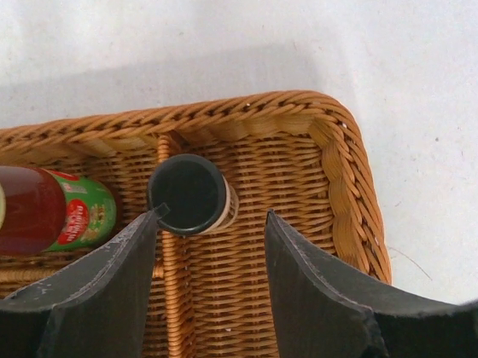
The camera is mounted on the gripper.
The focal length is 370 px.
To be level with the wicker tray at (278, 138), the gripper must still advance 12.1 cm.
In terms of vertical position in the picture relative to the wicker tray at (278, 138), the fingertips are further down.
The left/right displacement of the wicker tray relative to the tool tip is 5.2 cm right.
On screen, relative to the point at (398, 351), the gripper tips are higher.
